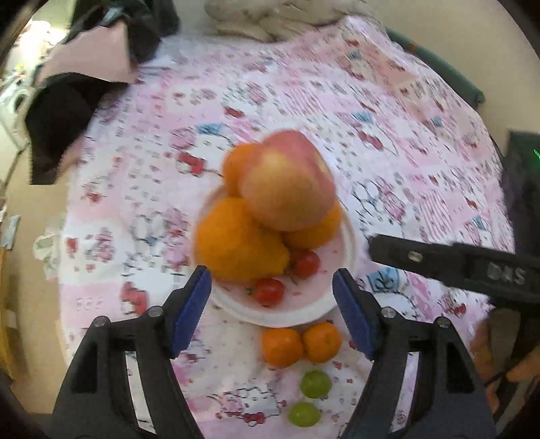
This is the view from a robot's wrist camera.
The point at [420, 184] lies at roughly 32 cm from the camera.
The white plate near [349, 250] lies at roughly 24 cm from the camera.
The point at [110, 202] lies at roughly 24 cm from the camera.
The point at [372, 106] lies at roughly 45 cm from the camera.
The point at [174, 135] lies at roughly 32 cm from the camera.
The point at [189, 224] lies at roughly 25 cm from the camera.
